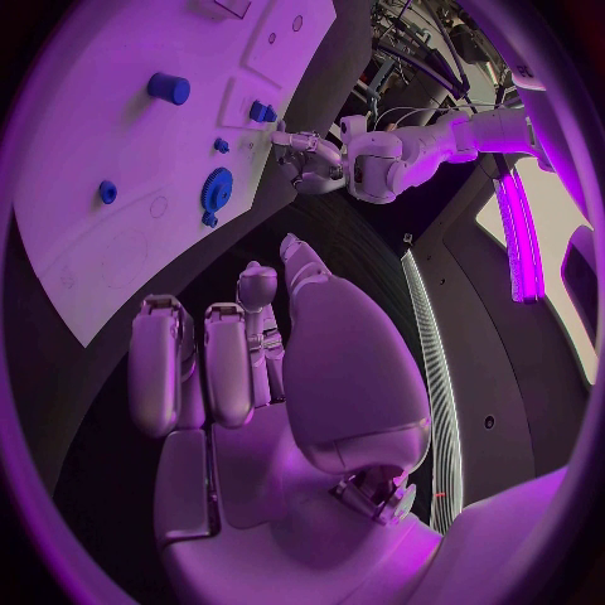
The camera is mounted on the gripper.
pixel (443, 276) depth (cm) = 174.9
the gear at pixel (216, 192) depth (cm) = 21.2
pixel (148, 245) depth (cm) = 15.7
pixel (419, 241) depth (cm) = 256.7
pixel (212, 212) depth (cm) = 23.5
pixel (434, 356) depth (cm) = 138.4
